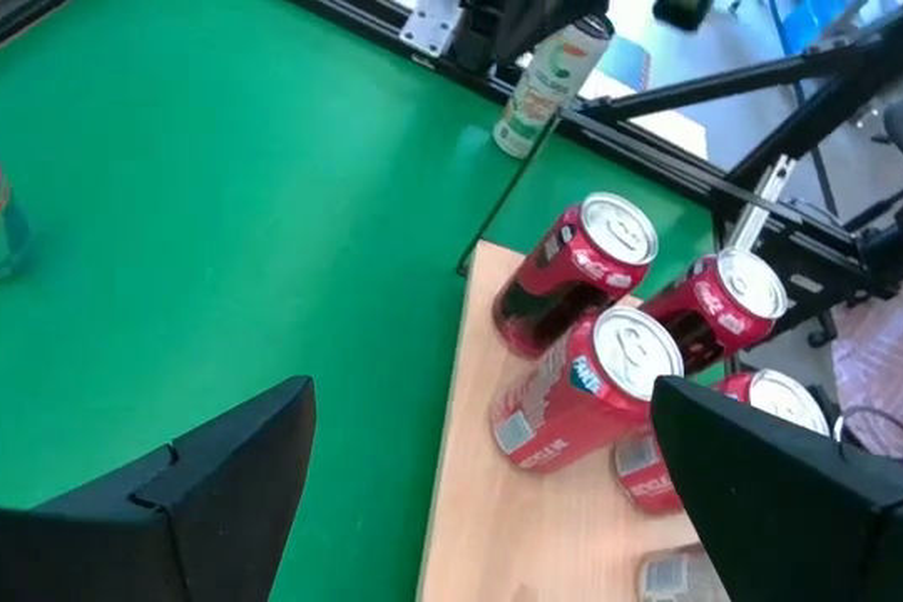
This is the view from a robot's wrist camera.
**the silver lid located at 621,231 less than 0.1 meters from the end effector fingertips
Answer yes or no.**
no

**If you want to line up with the red cola can located at 584,268, is it a left or a right move?**
right

**Is the red cola can located at 584,268 beyond where the jaws end up after a 0.4 meters advance along their pointing direction? Answer yes or no.**
no

